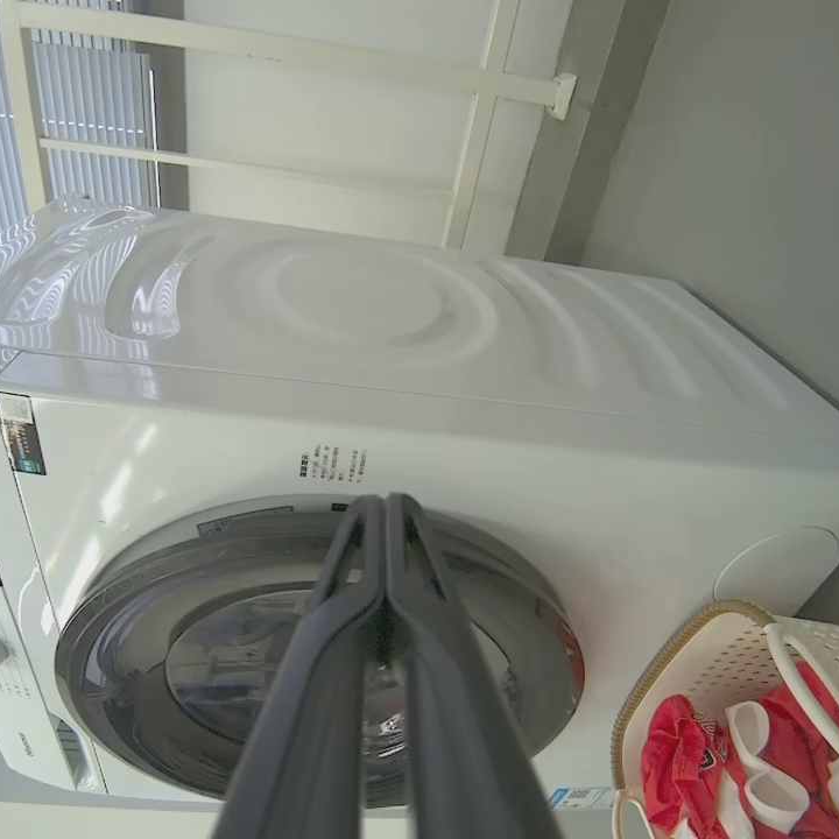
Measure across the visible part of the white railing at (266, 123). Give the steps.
Physical span ≈ 92.3 cm
Edge pixels: (14, 123), (491, 123)
Apparent span = 491 - 14 = 477 px
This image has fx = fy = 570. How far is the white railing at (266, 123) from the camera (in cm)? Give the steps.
Depth = focal length · physical span / apparent span = 570 · 92.3 / 477 = 110.3 cm
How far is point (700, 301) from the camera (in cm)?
77.4
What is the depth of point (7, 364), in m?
0.422
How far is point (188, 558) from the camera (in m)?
0.436
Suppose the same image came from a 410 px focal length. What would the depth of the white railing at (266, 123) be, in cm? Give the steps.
Depth = focal length · physical span / apparent span = 410 · 92.3 / 477 = 79.3 cm
